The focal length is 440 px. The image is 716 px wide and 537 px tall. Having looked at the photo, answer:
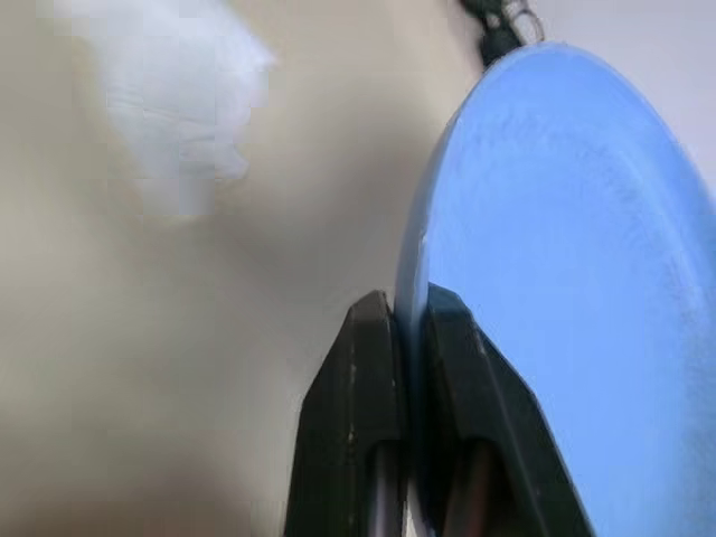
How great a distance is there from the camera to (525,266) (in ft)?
0.46

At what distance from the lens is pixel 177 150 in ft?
0.51

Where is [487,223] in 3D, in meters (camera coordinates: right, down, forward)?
(0.040, -0.013, 0.131)

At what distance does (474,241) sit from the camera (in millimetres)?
126

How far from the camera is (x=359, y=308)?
80 millimetres

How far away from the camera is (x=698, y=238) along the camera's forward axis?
0.20 m

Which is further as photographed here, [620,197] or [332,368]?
[620,197]

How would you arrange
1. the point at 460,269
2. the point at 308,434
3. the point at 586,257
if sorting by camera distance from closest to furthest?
the point at 308,434, the point at 460,269, the point at 586,257

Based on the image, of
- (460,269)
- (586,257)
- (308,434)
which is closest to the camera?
(308,434)

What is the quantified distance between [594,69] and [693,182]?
86mm

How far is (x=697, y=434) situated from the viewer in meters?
0.18

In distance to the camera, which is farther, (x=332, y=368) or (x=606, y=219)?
(x=606, y=219)

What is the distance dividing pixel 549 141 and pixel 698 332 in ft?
0.40

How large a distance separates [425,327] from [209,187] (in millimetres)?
116

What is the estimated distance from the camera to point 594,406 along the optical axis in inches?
5.76

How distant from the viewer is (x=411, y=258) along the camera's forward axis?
3.15 inches

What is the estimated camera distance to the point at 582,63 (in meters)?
0.15

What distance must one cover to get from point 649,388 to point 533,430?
0.14m

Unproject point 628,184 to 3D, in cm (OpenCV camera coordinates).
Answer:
(11.7, -3.6, 18.5)

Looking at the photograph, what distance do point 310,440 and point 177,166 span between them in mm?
125

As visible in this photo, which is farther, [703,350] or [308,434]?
[703,350]

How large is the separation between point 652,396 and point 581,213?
0.08m

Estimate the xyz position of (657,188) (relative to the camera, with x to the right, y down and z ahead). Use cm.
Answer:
(13.4, -3.5, 19.1)
